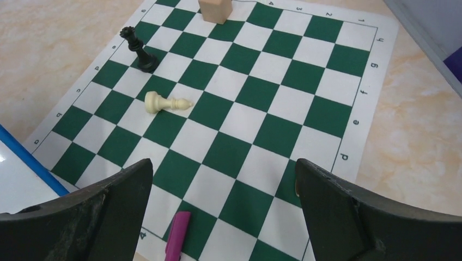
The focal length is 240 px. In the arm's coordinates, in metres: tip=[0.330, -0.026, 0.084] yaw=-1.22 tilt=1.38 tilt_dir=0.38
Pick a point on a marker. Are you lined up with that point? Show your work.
Marker: pixel (180, 221)
Spot straight below the gripper: (238, 192)
Offset right in the picture ≈ -0.048 m
Offset up in the picture ≈ -0.025 m
Picture right, in the arm's axes = (cos(yaw), sin(yaw)) = (cos(-1.22), sin(-1.22)) = (0.344, -0.939)
Picture up, in the arm's axes = (-sin(yaw), cos(yaw)) = (0.939, 0.344)
Move = offset right * picture right + offset up * picture up = -0.048 * (0.344, -0.939) + (-0.025) * (0.939, 0.344) = (-0.040, 0.036) m
Goal = tip + move = (0.330, -0.026) + (-0.040, 0.036) = (0.290, 0.010) m
Length of the move = sqrt((-0.040)^2 + 0.036^2) = 0.054 m
Lined up (within 0.02 m)? 0.054 >= 0.02, so no
